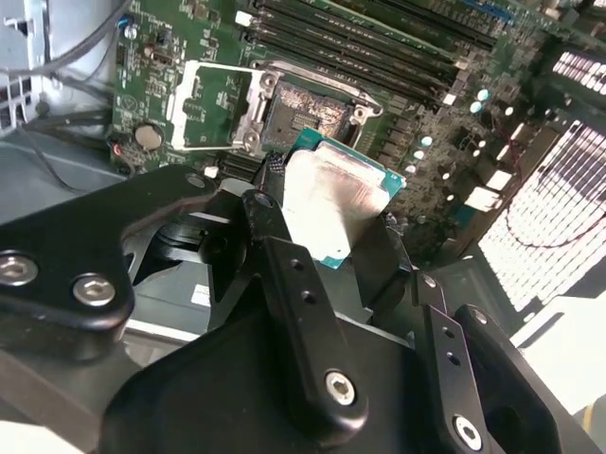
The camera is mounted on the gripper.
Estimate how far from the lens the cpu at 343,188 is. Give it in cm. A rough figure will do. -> about 14 cm
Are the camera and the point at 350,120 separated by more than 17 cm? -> yes
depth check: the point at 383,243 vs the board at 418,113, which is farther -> the board at 418,113
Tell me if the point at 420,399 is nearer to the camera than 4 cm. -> no
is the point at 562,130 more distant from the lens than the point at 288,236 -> yes
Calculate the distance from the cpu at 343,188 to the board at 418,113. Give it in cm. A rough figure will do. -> about 17 cm
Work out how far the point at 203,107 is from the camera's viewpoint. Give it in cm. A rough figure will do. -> about 28 cm
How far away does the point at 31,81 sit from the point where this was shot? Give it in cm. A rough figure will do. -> about 28 cm
